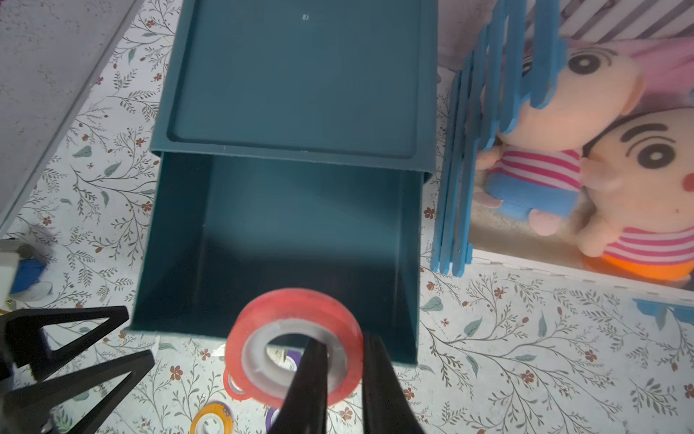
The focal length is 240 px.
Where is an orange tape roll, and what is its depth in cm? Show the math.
Position in the image: (213, 419)
Endpoints: (194, 418), (231, 418)
Size in the image = 231 − 194 = 37 px
Physical size ≈ 5.4 cm
Distance from the camera = focal length × physical size ÷ size in the image = 240 × 5.4 ÷ 37 = 35.0 cm
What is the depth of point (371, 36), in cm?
17.7
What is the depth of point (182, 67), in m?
0.169
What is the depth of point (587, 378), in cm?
33.0
